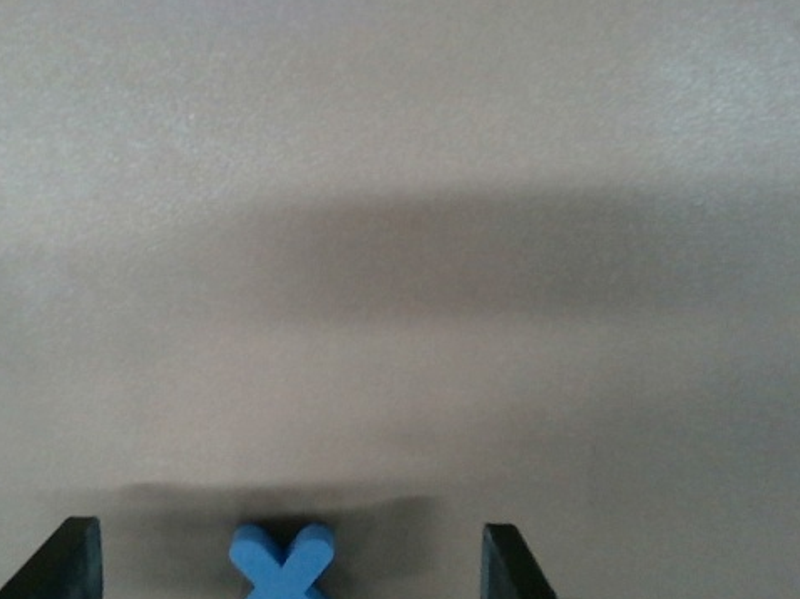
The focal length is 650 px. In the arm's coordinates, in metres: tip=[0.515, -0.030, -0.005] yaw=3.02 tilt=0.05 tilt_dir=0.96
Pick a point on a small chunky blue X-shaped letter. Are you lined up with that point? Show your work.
Small chunky blue X-shaped letter: pixel (285, 594)
Going straight down, the gripper lands at: (292, 553)
Gap right in the image ≈ -0.002 m
Gap up in the image ≈ -0.008 m
Image right, in the arm's axes = (cos(yaw), sin(yaw)) = (cos(3.02), sin(3.02)) = (-0.993, 0.121)
Image up, in the arm's axes = (-sin(yaw), cos(yaw)) = (-0.121, -0.993)
Move = gap right × image right + gap up × image up = -0.002 × (-0.993, 0.121) + (-0.008) × (-0.121, -0.993) = (0.003, 0.008) m
Goal = tip + move = (0.515, -0.030) + (0.003, 0.008) = (0.518, -0.022) m
Length of the move = √(0.003² + 0.008²) = 0.009 m
Lined up (within 0.02 m)? 0.009 < 0.02, so yes
